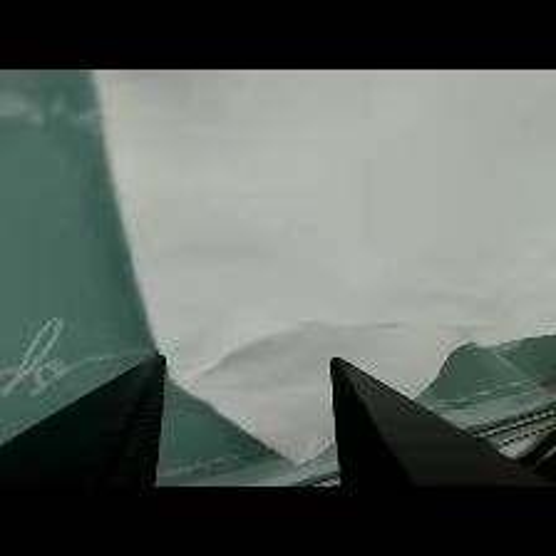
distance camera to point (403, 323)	36 cm
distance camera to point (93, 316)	24 cm
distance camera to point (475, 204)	31 cm
